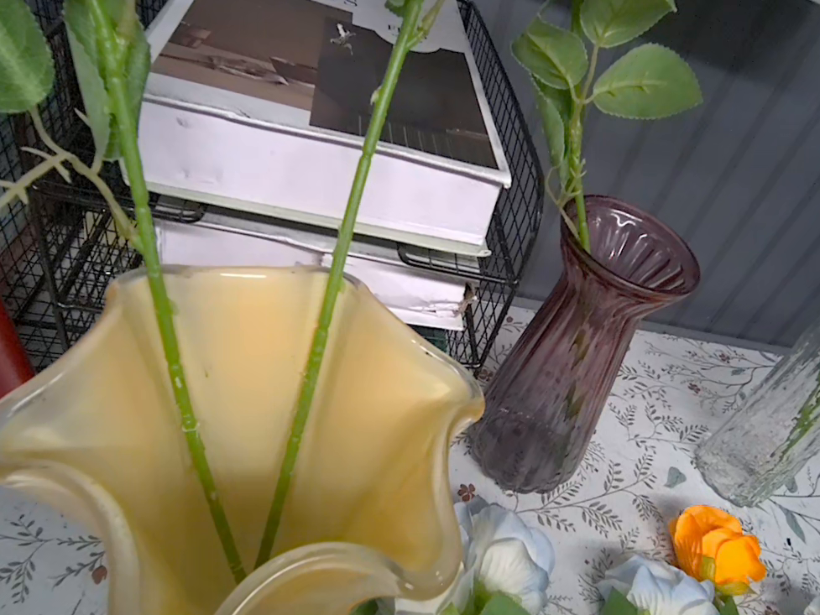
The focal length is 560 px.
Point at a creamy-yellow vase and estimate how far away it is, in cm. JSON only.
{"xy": [373, 445], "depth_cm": 24.3}
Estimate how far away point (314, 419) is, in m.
0.258
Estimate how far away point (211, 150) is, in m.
0.247
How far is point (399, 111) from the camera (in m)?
0.288
